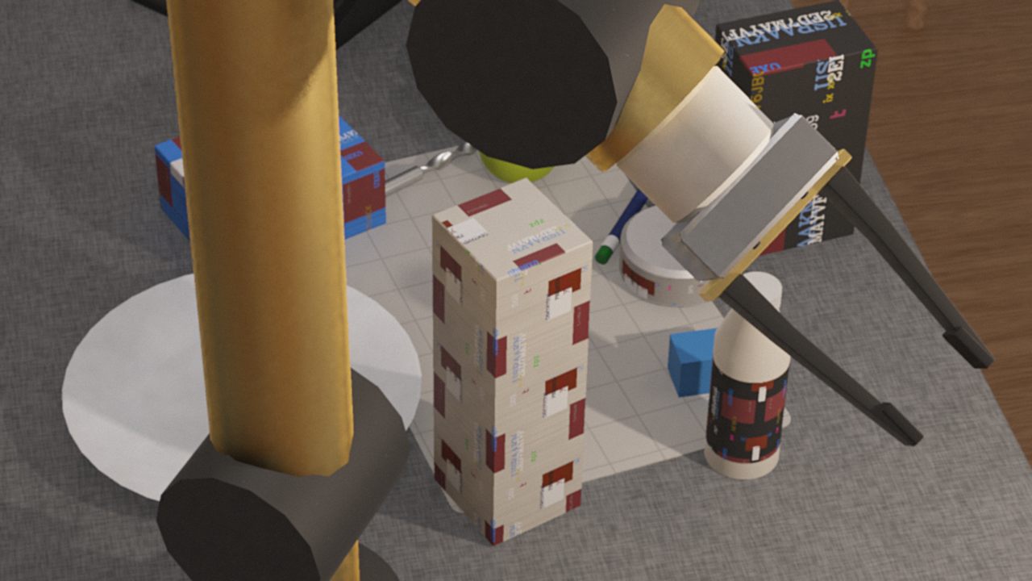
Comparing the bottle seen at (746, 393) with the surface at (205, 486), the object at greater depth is the bottle seen at (746, 393).
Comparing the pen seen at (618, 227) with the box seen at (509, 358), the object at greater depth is the pen.
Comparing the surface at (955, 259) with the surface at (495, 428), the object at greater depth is the surface at (955, 259).
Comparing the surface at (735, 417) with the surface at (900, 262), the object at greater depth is the surface at (735, 417).
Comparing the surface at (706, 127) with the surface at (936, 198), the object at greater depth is the surface at (936, 198).
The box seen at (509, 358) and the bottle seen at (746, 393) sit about 19 cm from each other.
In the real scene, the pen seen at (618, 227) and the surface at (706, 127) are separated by 70 cm, point to point.
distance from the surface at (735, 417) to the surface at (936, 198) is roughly 172 cm
